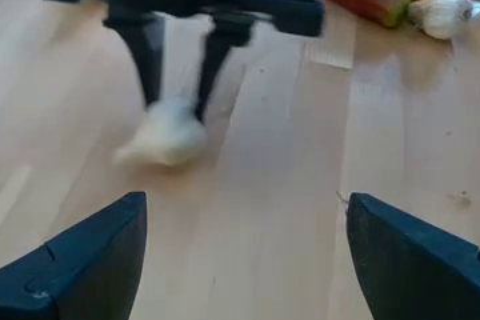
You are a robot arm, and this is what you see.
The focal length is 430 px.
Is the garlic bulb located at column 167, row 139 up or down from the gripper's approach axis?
Down
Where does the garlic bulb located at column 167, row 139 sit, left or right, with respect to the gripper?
Left
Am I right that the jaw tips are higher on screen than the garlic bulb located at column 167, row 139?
No
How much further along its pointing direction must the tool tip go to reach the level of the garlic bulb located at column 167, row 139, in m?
0.188 metres
